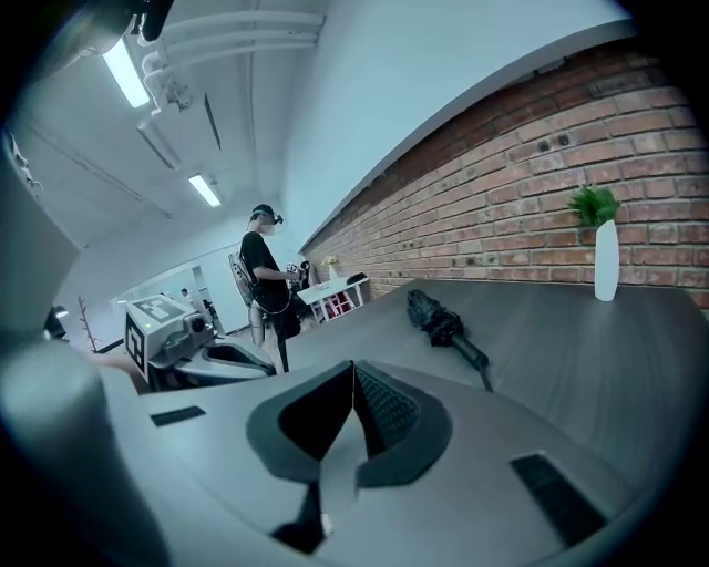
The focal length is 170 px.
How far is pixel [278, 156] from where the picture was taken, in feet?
8.4
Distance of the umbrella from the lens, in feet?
1.2
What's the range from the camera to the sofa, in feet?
Not in this picture
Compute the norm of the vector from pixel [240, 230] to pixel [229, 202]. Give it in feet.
2.8
